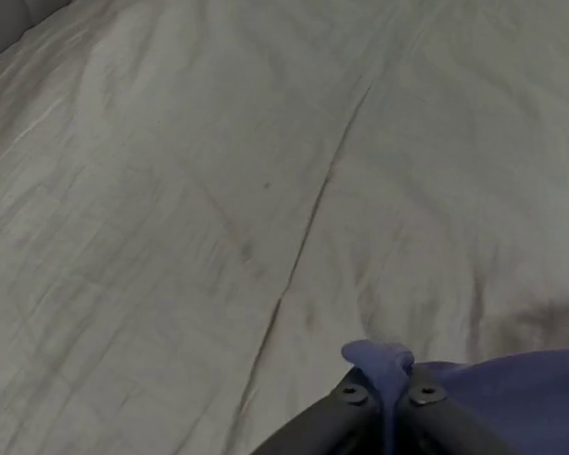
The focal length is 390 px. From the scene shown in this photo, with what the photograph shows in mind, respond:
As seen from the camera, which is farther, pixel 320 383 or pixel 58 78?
pixel 58 78

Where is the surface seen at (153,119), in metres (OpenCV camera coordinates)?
(-0.116, -0.089, 0.321)

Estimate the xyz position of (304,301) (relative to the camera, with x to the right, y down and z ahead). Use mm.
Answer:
(11, 42, 219)

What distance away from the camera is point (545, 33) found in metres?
0.362

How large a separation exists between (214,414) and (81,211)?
0.176 metres

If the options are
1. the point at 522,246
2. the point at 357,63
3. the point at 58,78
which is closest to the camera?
the point at 522,246

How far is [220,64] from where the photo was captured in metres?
0.355

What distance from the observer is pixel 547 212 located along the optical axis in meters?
0.228

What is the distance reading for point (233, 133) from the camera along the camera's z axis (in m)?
0.298

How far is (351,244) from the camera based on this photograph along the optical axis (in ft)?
0.770

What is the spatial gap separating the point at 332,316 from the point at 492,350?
0.301 feet

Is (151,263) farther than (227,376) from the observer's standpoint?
Yes

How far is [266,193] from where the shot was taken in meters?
0.263

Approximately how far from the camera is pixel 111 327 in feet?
0.732

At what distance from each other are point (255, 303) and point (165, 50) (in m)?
0.300

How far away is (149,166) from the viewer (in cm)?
29.0

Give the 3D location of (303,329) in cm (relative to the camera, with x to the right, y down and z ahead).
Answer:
(0.9, 5.6, 21.0)

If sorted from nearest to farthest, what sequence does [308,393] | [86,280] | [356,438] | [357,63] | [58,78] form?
[356,438] < [308,393] < [86,280] < [357,63] < [58,78]

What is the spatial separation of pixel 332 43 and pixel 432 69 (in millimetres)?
105

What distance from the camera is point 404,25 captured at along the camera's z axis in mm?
375

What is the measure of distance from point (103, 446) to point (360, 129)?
273mm

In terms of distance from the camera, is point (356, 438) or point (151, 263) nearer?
point (356, 438)

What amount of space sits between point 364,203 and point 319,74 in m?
0.148
